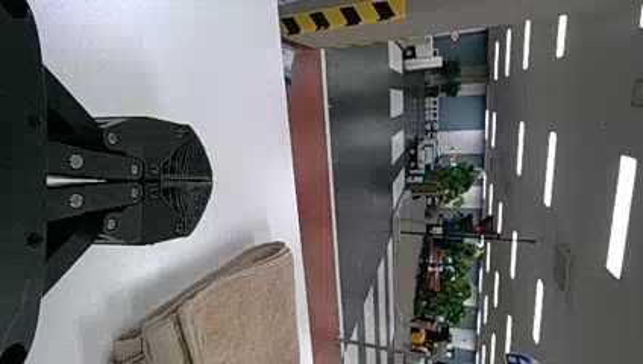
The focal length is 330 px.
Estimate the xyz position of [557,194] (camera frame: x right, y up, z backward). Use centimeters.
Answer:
(367.5, -22.3, -507.6)

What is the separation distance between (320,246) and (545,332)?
4924 millimetres

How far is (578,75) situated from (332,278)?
4.260m

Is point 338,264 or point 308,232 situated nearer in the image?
point 308,232

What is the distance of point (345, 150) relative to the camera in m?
3.608

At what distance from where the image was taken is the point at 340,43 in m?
2.452

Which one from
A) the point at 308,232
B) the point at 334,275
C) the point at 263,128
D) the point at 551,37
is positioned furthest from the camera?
the point at 551,37

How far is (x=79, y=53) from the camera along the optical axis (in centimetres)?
20.3

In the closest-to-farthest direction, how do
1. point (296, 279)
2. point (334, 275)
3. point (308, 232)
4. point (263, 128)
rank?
point (263, 128) → point (296, 279) → point (308, 232) → point (334, 275)

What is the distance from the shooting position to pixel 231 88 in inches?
13.38

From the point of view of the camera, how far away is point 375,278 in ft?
16.681

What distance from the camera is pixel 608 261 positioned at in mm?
3402

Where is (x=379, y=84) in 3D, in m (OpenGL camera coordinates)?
(0.944, 1.566, -5.328)

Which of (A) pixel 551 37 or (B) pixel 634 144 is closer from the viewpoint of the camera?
(B) pixel 634 144

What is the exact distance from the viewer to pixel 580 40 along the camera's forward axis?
4.374 m

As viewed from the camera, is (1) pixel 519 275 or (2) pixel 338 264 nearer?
(2) pixel 338 264

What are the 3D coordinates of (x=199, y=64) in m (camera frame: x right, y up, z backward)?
(-0.111, 0.106, -0.297)

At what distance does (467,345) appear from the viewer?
11888 mm

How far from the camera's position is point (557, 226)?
505.0 cm

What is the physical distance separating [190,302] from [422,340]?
31.167 ft

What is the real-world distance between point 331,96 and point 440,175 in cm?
659.7

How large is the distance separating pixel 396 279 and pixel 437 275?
4193mm

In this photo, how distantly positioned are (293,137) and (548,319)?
18.383ft
